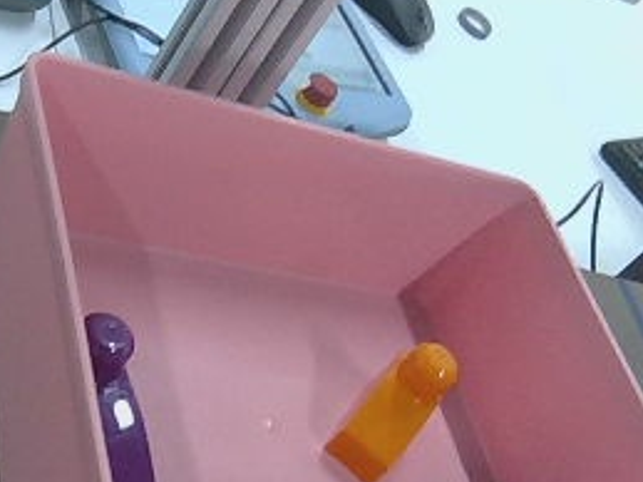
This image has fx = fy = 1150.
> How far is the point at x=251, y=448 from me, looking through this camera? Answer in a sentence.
It's roughly 574 millimetres from the lens.
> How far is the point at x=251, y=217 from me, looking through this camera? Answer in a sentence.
It's roughly 639 millimetres from the lens.
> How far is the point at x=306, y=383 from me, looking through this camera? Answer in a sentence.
It's roughly 629 millimetres from the lens.
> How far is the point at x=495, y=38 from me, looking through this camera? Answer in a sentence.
It's roughly 1387 millimetres from the lens.
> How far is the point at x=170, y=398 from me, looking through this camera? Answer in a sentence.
It's roughly 565 millimetres from the lens.
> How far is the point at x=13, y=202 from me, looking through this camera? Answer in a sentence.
It's roughly 502 millimetres from the lens.
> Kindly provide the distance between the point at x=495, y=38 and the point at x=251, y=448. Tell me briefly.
909 millimetres or so.
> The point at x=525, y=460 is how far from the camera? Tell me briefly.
Around 652 millimetres.
